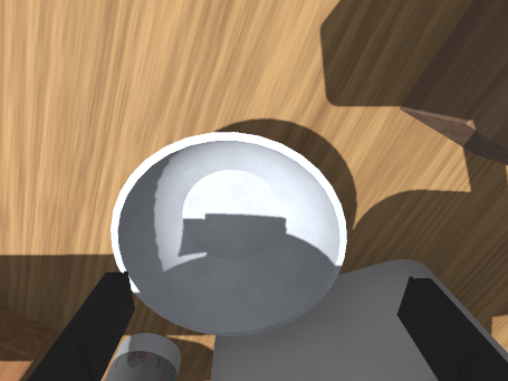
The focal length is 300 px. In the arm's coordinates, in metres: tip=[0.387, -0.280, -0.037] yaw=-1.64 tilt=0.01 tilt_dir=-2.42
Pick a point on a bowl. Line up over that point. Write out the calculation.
Bowl: at (229, 234)
Where the gripper would land: (261, 232)
Gap right in the picture ~ -0.018 m
Gap up in the picture ~ -0.001 m
Picture right, in the arm's axes = (cos(yaw), sin(yaw)) = (cos(-1.64), sin(-1.64)) = (-0.069, -0.998)
Picture up, in the arm's axes = (-sin(yaw), cos(yaw)) = (0.998, -0.069)
Move = gap right * picture right + gap up * picture up = -0.018 * (-0.069, -0.998) + (-0.001) * (0.998, -0.069) = (0.000, 0.018) m
New position = tip + move = (0.387, -0.280) + (0.000, 0.018) = (0.387, -0.262) m
Distance to move = sqrt(0.000**2 + 0.018**2) = 0.018 m
Lined up to begin with (within 0.02 m)? 0.018 < 0.02, so yes
